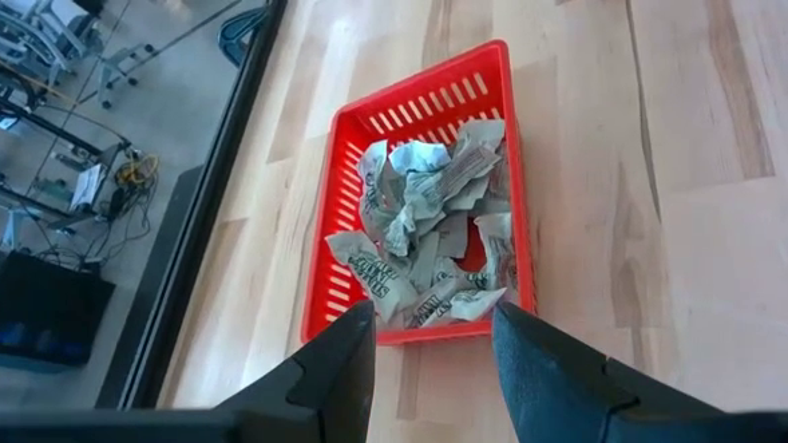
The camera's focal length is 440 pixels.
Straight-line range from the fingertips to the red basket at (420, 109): 180 millimetres.
